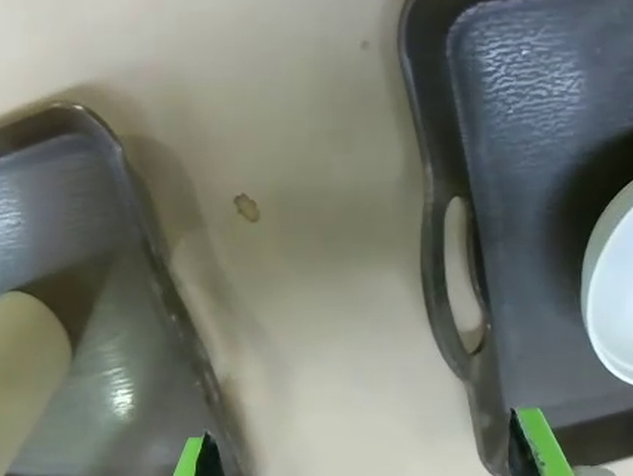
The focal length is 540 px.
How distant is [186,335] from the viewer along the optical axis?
0.287 metres

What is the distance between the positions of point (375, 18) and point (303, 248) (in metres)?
0.115

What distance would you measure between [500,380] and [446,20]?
19.6cm

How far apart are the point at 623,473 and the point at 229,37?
0.391 meters

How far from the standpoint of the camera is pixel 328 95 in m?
0.236

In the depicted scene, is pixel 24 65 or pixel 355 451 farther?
pixel 355 451

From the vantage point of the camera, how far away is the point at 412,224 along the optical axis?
0.851 feet

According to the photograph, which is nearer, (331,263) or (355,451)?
(331,263)

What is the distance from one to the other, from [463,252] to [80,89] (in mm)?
204

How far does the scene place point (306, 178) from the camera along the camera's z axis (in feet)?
0.828

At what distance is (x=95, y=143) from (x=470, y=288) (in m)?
0.199

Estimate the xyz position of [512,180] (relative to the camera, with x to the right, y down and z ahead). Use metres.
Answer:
(0.093, -0.028, 0.244)

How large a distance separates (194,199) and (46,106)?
91mm

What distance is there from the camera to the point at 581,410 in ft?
0.971

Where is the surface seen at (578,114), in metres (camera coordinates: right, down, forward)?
(0.123, -0.058, 0.229)

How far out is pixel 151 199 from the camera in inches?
10.22

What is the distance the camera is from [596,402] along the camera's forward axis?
294 millimetres

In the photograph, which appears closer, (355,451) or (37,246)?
(37,246)

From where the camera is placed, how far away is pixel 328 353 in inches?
11.47

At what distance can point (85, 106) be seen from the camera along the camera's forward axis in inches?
9.50

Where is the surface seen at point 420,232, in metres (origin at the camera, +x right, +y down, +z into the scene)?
(0.051, -0.003, 0.260)
